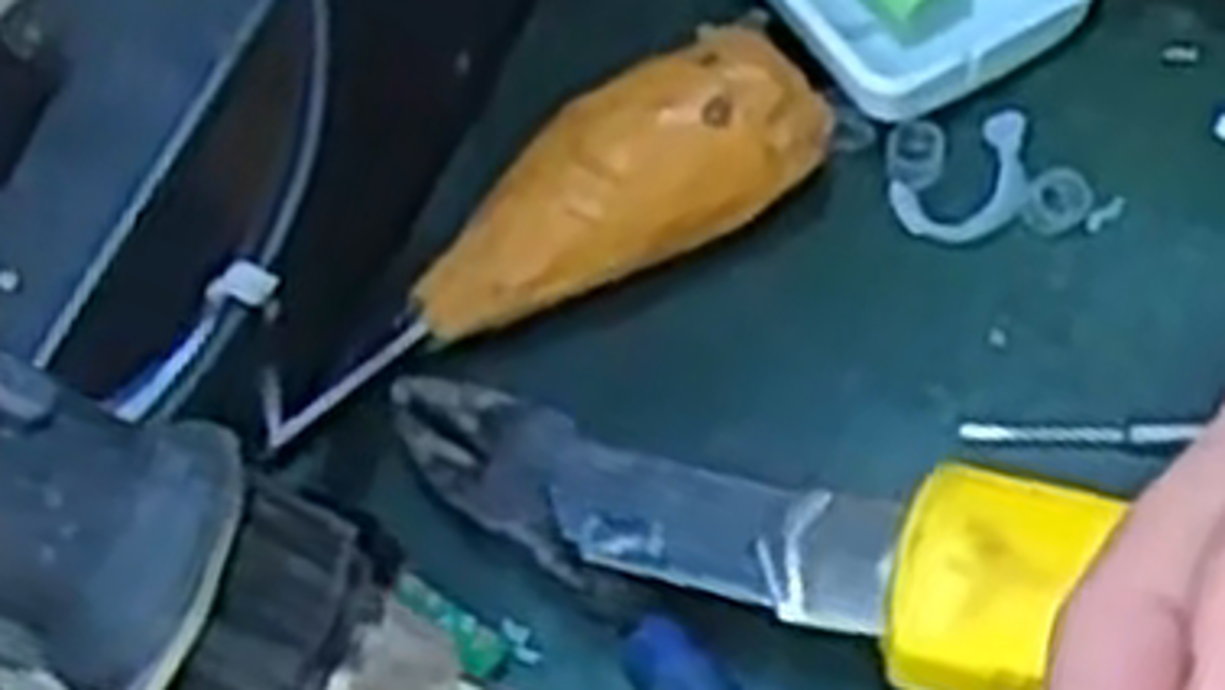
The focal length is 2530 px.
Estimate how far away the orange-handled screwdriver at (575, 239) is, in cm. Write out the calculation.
Edges: (270, 429), (830, 149)
Real size across the line of sight ~ 9.0 cm
Size in pixels = sqrt((830 - 270)**2 + (429 - 149)**2) = 626 px
Depth = focal length * real size / size in pixels = 2530 * 9.0 / 626 = 36.4 cm
